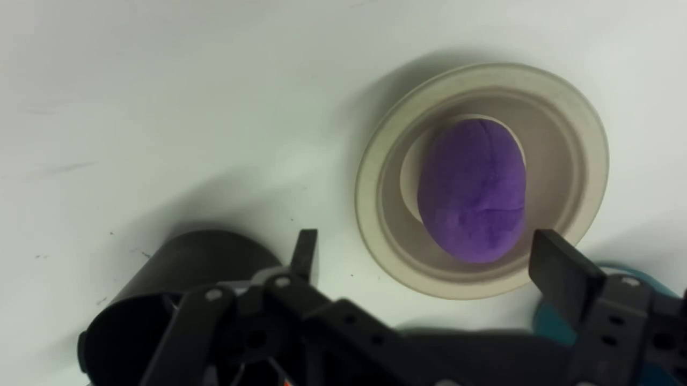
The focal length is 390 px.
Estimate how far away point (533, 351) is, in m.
0.09
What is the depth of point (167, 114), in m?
0.25
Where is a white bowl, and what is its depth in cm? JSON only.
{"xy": [461, 289], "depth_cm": 28.0}
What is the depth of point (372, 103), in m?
0.26
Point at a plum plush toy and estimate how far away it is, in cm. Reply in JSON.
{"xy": [473, 193], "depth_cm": 21.7}
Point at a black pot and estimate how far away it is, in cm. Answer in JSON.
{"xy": [198, 263], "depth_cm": 23.5}
